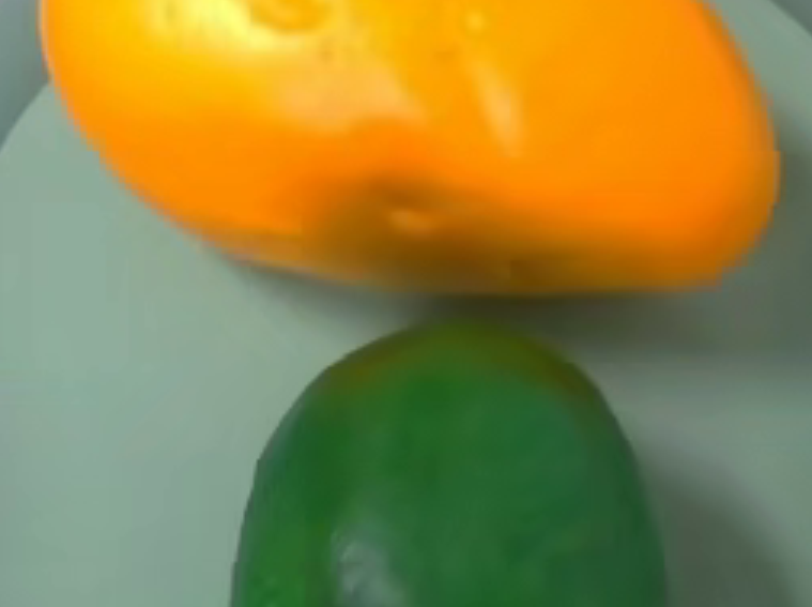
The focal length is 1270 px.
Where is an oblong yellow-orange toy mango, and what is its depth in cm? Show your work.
Pixel: (373, 72)
Edge pixels: (44, 37), (765, 112)
Apparent span = √((765 − 44)² + (112 − 37)²) = 725 px
Real span ≈ 10.3 cm
Distance = focal length × real span / apparent span = 1270 × 10.3 / 725 = 18.0 cm
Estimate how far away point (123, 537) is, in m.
0.191
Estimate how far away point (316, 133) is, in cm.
16.5
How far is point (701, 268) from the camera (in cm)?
17.1
